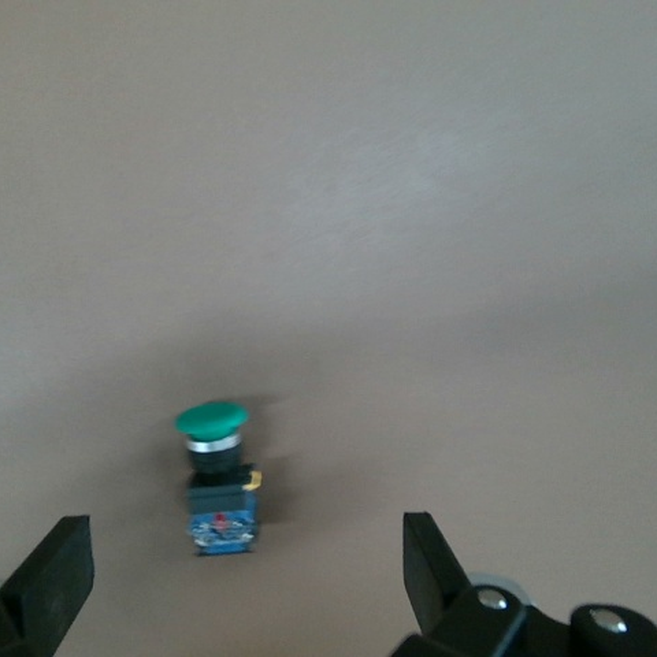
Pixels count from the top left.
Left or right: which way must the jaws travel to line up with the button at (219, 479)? Should be left.
